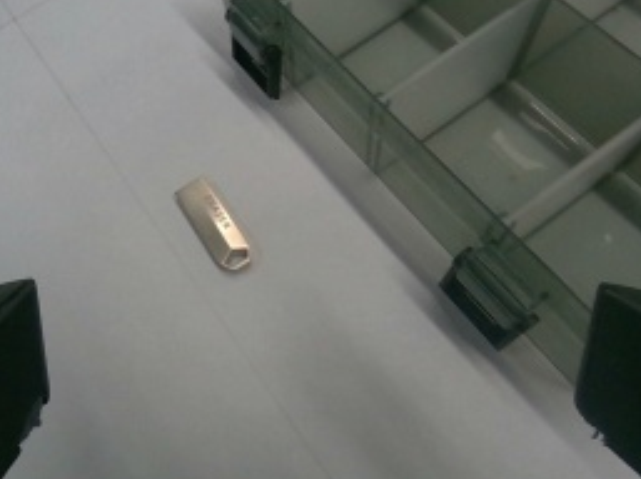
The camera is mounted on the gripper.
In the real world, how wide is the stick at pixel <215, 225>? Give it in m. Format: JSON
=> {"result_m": 0.014}
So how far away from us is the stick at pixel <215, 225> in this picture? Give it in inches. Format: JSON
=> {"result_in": 7.4}
